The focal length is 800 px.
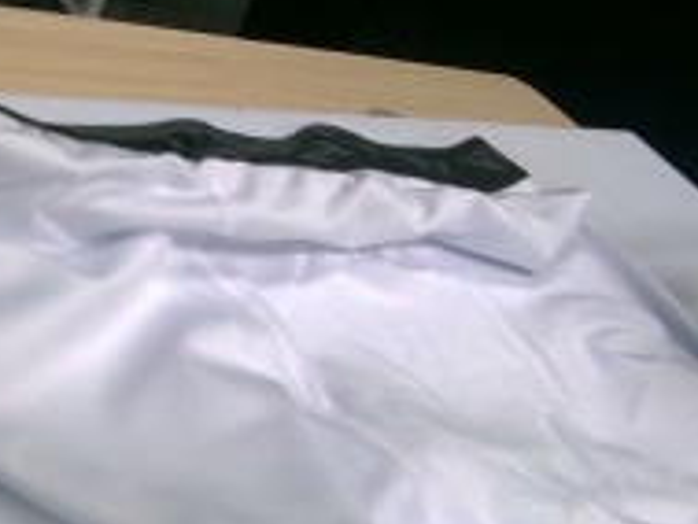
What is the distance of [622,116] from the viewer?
1.381 meters

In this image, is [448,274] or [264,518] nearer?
[264,518]

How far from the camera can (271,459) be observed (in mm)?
205

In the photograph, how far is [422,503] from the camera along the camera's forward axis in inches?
8.71

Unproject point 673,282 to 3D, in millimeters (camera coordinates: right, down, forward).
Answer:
(169, 10, 446)

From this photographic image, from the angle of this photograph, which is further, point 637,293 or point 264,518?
point 637,293

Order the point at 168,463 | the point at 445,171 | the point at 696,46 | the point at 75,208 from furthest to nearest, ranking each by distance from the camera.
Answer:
the point at 696,46 → the point at 445,171 → the point at 75,208 → the point at 168,463

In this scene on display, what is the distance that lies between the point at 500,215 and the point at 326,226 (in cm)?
9.2

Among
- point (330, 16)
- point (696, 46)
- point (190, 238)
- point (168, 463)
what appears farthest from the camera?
point (330, 16)

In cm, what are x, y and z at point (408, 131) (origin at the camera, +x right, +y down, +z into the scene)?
(2.9, -6.7, 41.6)

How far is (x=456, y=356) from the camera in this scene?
11.12 inches

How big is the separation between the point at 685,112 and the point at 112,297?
1.269 metres

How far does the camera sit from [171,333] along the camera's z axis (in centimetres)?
21.7

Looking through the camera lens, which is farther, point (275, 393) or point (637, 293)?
point (637, 293)

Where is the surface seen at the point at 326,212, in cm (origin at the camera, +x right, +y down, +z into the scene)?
(-0.8, -1.7, 27.0)

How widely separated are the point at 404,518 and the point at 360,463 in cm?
1.8

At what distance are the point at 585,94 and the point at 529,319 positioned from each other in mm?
1175

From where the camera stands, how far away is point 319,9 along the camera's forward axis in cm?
154.9

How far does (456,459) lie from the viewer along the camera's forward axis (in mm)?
241

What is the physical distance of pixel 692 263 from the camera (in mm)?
481

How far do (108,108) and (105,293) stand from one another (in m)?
0.098

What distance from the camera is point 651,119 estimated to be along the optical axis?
1349 millimetres

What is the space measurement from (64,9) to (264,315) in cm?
173.4
